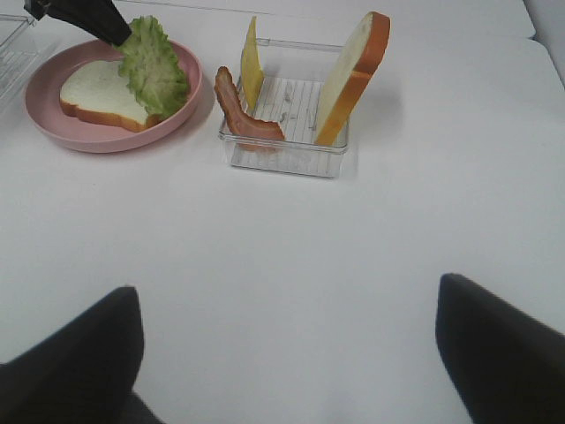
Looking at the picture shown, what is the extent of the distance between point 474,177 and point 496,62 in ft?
0.767

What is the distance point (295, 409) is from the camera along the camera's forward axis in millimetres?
325

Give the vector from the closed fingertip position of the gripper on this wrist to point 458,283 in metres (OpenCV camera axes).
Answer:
(0.043, -0.010, -0.011)

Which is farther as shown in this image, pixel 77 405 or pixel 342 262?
pixel 342 262

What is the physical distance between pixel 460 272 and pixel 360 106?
9.62 inches

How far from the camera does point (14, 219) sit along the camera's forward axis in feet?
1.424

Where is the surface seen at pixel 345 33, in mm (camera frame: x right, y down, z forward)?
(94, -242, 660)

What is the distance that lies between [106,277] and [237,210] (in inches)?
5.29

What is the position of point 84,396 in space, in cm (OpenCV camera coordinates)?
(-3.9, 4.0, 8.8)

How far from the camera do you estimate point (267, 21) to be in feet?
2.220

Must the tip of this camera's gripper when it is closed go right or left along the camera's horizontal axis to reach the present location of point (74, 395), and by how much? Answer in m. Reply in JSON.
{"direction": "left", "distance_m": 0.039}

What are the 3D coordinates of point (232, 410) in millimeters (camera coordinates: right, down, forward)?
(-36, 156, 324)

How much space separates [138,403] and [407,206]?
299 mm

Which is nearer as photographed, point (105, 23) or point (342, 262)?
point (342, 262)

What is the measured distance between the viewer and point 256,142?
0.448 metres

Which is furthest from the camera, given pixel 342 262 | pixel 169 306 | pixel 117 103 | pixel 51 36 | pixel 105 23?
pixel 51 36

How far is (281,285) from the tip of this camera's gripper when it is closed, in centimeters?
27.3

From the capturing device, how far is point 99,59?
1.933ft

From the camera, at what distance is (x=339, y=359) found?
34.9cm

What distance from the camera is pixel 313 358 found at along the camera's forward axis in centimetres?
34.9

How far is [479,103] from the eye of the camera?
557 millimetres

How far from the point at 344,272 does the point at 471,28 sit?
0.480 m

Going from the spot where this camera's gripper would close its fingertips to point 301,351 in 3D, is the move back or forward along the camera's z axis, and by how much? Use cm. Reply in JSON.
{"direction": "forward", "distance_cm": 23.2}

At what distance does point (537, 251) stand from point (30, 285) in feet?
1.507

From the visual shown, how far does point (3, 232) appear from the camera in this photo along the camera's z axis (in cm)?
42.4

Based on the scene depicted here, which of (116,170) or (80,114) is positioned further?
(80,114)

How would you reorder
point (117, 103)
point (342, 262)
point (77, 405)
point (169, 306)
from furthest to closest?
1. point (117, 103)
2. point (342, 262)
3. point (169, 306)
4. point (77, 405)
